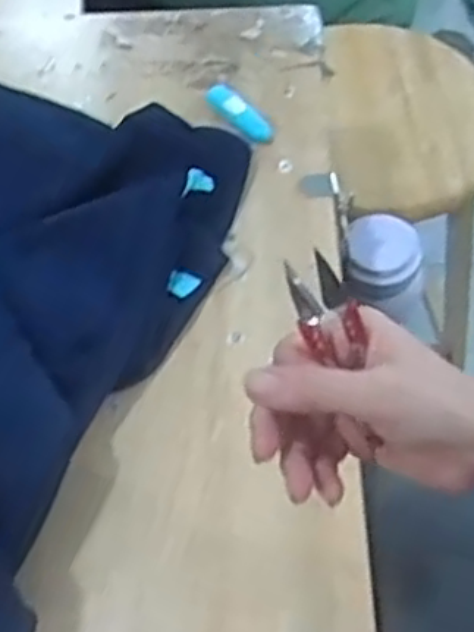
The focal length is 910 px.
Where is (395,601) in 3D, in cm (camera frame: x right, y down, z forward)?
(8.4, 15.2, 52.0)

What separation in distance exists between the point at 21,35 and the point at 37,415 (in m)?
0.402

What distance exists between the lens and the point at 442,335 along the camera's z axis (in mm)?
1286

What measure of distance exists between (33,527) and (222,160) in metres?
0.290

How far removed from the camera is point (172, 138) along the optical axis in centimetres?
65.8

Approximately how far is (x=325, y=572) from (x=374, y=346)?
173 millimetres

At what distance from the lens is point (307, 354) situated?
1.368 ft

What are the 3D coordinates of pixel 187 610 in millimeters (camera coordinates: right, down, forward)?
(-28, 160, 524)

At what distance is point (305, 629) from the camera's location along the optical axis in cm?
51.8

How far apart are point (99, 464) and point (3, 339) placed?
9.8 centimetres

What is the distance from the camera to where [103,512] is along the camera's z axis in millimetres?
557

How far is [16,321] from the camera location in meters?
0.560

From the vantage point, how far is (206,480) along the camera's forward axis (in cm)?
56.0

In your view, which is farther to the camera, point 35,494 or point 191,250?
point 191,250

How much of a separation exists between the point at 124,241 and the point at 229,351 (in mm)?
103

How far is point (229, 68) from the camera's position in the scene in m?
0.747

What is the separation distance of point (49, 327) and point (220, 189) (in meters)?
0.166

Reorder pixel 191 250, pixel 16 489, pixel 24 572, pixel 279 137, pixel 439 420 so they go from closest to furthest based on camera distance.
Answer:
1. pixel 439 420
2. pixel 16 489
3. pixel 24 572
4. pixel 191 250
5. pixel 279 137

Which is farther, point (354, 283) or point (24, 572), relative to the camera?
point (354, 283)

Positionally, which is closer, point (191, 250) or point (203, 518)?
point (203, 518)

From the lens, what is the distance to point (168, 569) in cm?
53.4

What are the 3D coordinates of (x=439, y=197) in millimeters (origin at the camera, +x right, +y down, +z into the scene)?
(206, -122, 935)

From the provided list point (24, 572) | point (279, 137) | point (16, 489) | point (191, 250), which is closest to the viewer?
point (16, 489)
